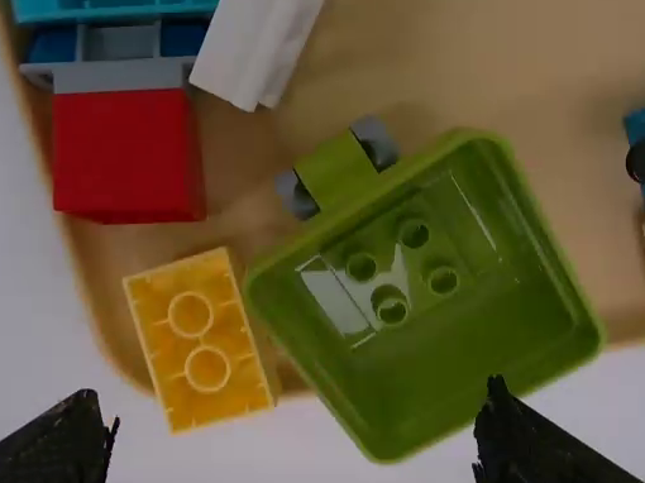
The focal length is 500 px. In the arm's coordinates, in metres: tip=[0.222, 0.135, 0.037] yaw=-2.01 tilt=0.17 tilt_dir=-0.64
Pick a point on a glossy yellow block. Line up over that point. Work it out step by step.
Glossy yellow block: at (211, 377)
Going straight down, the gripper lands at: (282, 326)
Offset right in the image ≈ -0.020 m
Offset up in the image ≈ -0.016 m
Image right, in the arm's axes = (cos(yaw), sin(yaw)) = (cos(-2.01), sin(-2.01)) = (-0.425, -0.905)
Image up, in the arm's axes = (-sin(yaw), cos(yaw)) = (0.905, -0.425)
Move = offset right * image right + offset up * image up = -0.020 * (-0.425, -0.905) + (-0.016) * (0.905, -0.425) = (-0.006, 0.025) m
Goal = tip + move = (0.222, 0.135) + (-0.006, 0.025) = (0.216, 0.160) m
Distance to move = sqrt((-0.006)^2 + 0.025^2) = 0.026 m
Already lined up (within 0.02 m)? 0.026 >= 0.02, so no
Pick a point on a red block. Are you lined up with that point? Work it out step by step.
Red block: at (127, 165)
Going straight down, the gripper lands at: (282, 326)
Offset right in the image ≈ -0.038 m
Offset up in the image ≈ 0.043 m
Image right, in the arm's axes = (cos(yaw), sin(yaw)) = (cos(-2.01), sin(-2.01)) = (-0.425, -0.905)
Image up, in the arm's axes = (-sin(yaw), cos(yaw)) = (0.905, -0.425)
Move = offset right * image right + offset up * image up = -0.038 * (-0.425, -0.905) + 0.043 * (0.905, -0.425) = (0.055, 0.016) m
Goal = tip + move = (0.222, 0.135) + (0.055, 0.016) = (0.277, 0.151) m
Distance to move = sqrt(0.055^2 + 0.016^2) = 0.057 m
Lined up (within 0.02 m)? 0.057 >= 0.02, so no
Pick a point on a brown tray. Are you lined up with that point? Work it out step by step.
Brown tray: at (534, 38)
Going straight down, the gripper lands at: (282, 326)
Offset right in the image ≈ 0.071 m
Offset up in the image ≈ 0.074 m
Image right, in the arm's axes = (cos(yaw), sin(yaw)) = (cos(-2.01), sin(-2.01)) = (-0.425, -0.905)
Image up, in the arm's axes = (-sin(yaw), cos(yaw)) = (0.905, -0.425)
Move = offset right * image right + offset up * image up = 0.071 * (-0.425, -0.905) + 0.074 * (0.905, -0.425) = (0.037, -0.096) m
Goal = tip + move = (0.222, 0.135) + (0.037, -0.096) = (0.259, 0.039) m
Distance to move = sqrt(0.037^2 + (-0.096)^2) = 0.103 m
Lined up (within 0.02 m)? 0.103 >= 0.02, so no
